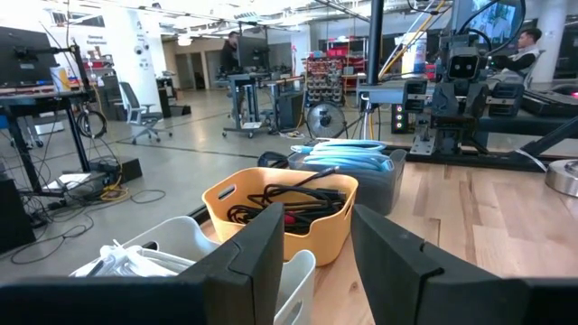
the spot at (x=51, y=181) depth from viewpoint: 3.3 m.
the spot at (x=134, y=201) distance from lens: 2.9 m.
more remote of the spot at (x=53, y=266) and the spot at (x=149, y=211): The spot at (x=149, y=211).
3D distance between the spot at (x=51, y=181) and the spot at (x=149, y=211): 1.6 m.
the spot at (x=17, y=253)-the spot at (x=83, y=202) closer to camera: The spot at (x=17, y=253).
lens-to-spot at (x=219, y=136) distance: 4.7 m.
